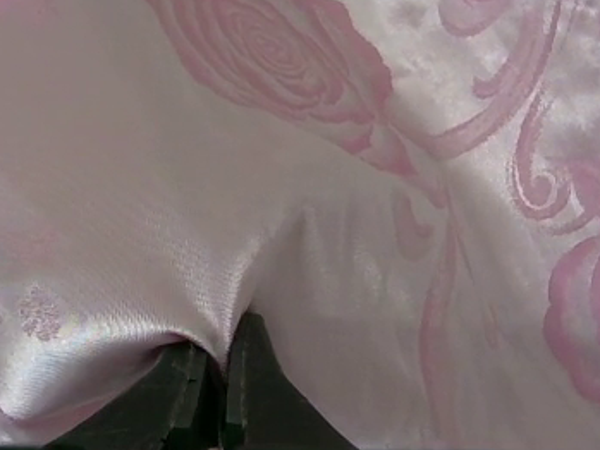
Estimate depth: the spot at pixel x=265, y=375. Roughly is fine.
Looks like 10 centimeters.
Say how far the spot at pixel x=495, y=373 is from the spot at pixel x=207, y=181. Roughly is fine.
~16 centimeters
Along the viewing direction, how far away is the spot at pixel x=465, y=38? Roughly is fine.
About 29 centimeters.
